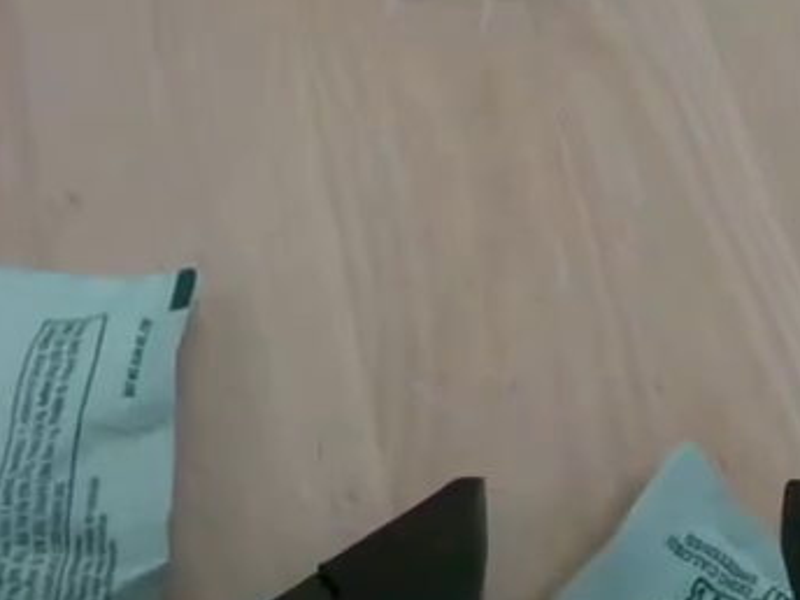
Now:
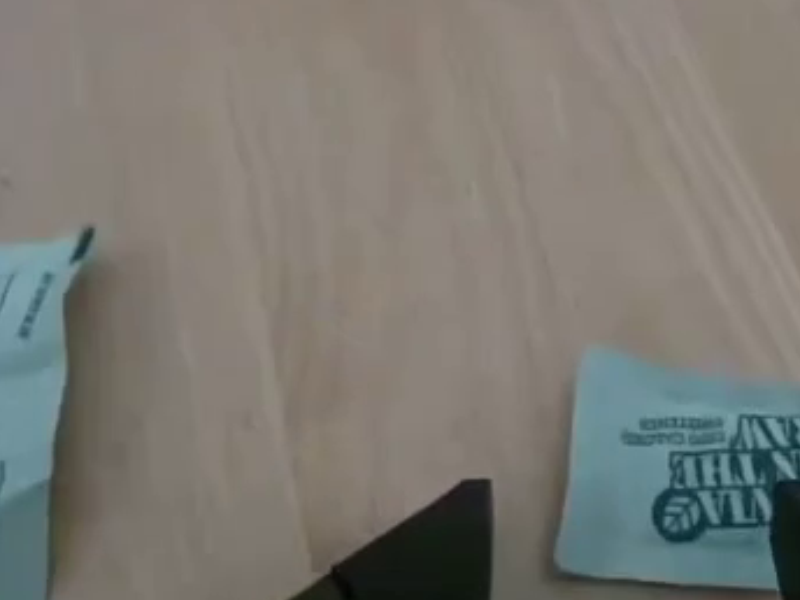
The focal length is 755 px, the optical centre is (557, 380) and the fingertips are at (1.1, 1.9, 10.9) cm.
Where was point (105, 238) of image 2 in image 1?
[201, 281]
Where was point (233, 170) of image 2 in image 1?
[328, 214]
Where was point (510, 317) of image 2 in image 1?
[599, 398]
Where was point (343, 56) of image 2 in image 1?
[430, 97]
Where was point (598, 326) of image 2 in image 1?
[679, 416]
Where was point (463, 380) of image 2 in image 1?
[559, 462]
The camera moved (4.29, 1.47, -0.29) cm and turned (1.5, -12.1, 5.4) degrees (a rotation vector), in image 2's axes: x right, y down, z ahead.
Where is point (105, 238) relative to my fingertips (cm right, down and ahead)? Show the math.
In image 1: (201, 281)
Lens distortion: small
With the camera's turn undone = (201, 281) rotated by (-1.5, 12.1, -5.4) degrees = (375, 332)
Parallax in x = 375 - 105 = 270 px
Pixels from centre = 375 - 557 = -182 px
Depth = (focal length * move right - pixels from centre * move ahead) / parallax = (755 * 4.29 - (-182) * (-0.29)) / 270 = (3238.95 - 52.78) / 270 = 3186.17 / 270 = 11.8 cm
Right of the camera = (x - centre x) * depth / focal length = (105 - 557) * 11.8 / 755 = -7.1 cm
Down from the camera = (y - centre y) * depth / focal length = (238 - 380) * 11.8 / 755 = -2.2 cm
From the fingertips = (right, down, depth) - fingertips = (-7.1, -2.2, 11.8) - (1.1, 1.9, 10.9) = (-8.2, -4.1, 0.9) cm
Between the fingers? no
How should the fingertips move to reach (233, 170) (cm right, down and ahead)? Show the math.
In image 1: (328, 214)
Lens distortion: small
With the camera's turn undone = (328, 214) rotated by (-1.5, 12.1, -5.4) degrees = (482, 255)
Parallax in x = 482 - 233 = 249 px
Pixels from centre = 482 - 557 = -75 px
Depth = (focal length * move right - pixels from centre * move ahead) / parallax = (755 * 4.29 - (-75) * (-0.29)) / 249 = (3238.95 - 21.75) / 249 = 3217.2 / 249 = 12.9 cm
Right of the camera = (x - centre x) * depth / focal length = (233 - 557) * 12.9 / 755 = -5.5 cm
Down from the camera = (y - centre y) * depth / focal length = (170 - 380) * 12.9 / 755 = -3.6 cm
From the fingertips = (right, down, depth) - fingertips = (-5.5, -3.6, 12.9) - (1.1, 1.9, 10.9) = (-6.6, -5.5, 2.0) cm
Between the fingers? no
